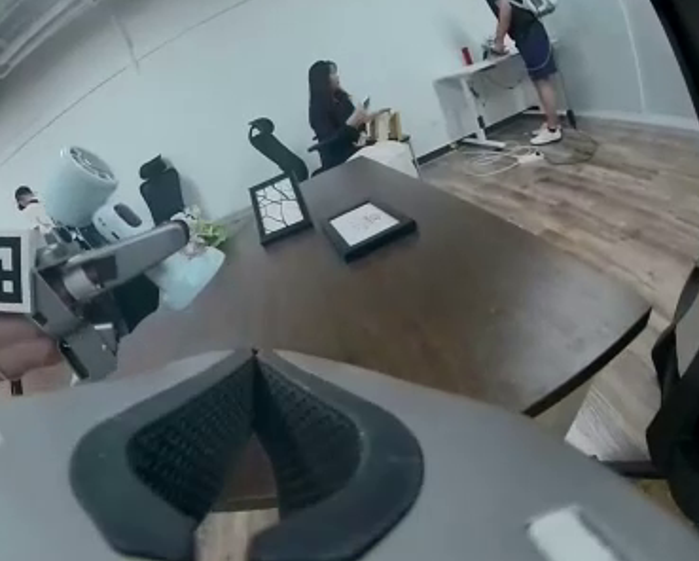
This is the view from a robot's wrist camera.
1. Depth to the surface at (383, 279), please. I need it in m. Round it.
0.4 m
2. Determine whether the fan at (84, 188) is positioned at a distance of less than 0.099 m from the camera.
No
3. How far is the surface at (379, 33) from the fan at (84, 188), in m? Round it.
3.0 m
4. checking depth order, the surface at (266, 61) or the surface at (317, 283) nearer the camera?
The surface at (317, 283)
5. Are the camera and the surface at (233, 8) separated by more than 0.8 m?
Yes
